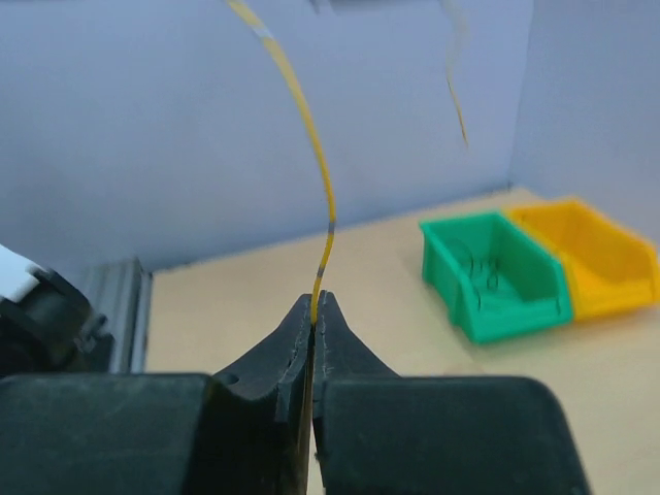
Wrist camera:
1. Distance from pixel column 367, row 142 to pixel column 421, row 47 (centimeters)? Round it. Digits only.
18
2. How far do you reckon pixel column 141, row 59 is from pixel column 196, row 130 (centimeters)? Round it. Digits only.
12
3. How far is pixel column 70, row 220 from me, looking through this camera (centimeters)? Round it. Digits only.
62
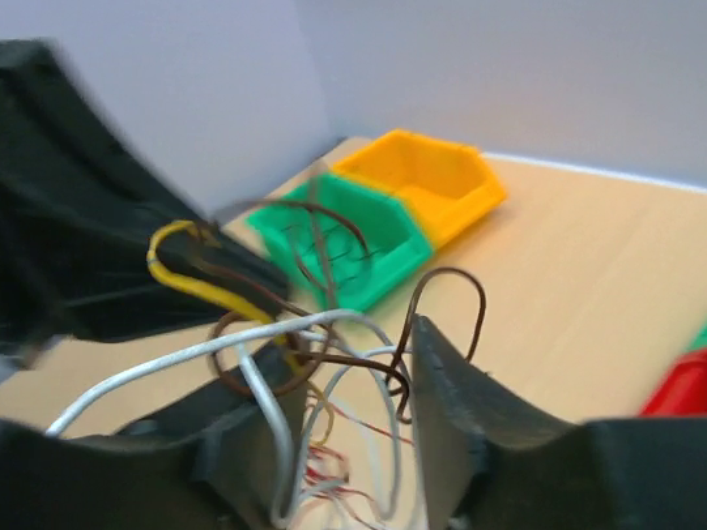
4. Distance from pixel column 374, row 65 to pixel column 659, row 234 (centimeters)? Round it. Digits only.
47
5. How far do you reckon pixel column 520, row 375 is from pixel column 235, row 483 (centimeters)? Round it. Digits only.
38
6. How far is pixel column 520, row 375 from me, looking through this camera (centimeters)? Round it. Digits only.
42
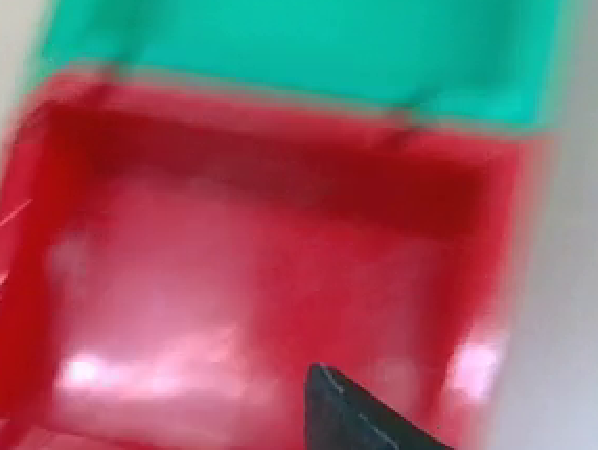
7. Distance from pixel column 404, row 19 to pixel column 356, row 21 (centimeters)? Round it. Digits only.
2
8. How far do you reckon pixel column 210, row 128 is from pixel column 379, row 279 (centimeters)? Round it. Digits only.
9
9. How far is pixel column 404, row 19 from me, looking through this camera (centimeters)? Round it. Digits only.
32
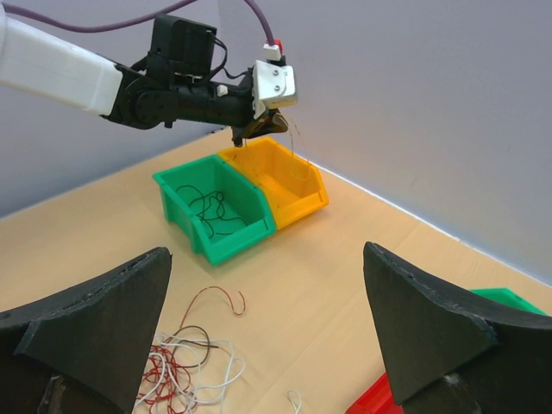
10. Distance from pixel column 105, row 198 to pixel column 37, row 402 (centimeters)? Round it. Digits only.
61
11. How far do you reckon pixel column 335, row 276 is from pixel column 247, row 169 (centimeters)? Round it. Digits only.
28
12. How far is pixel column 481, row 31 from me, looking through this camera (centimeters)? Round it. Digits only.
44
